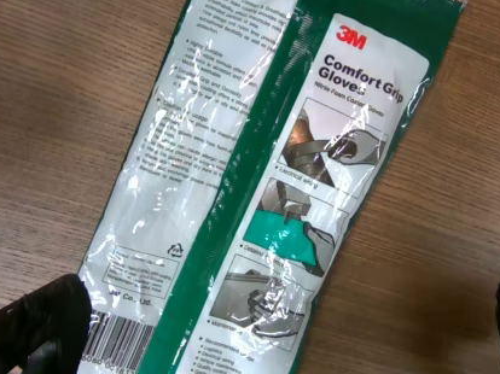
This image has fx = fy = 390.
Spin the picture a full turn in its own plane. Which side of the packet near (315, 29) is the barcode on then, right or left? Left.
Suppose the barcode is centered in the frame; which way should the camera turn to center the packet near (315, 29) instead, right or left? Right.
